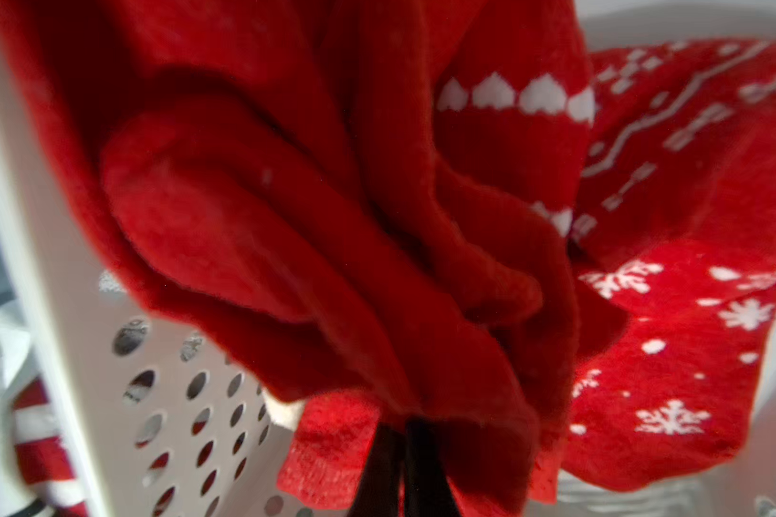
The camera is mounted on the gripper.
Q1. find the forward offset of the snowflake-patterned red sock located at (664, 392) from the fingertips along the gripper's axis
A1. Approximately 21 millimeters.

Q2. Give the horizontal offset in the image from the fingertips to the snowflake-patterned red sock located at (664, 392).
A2. Right by 96 millimeters.

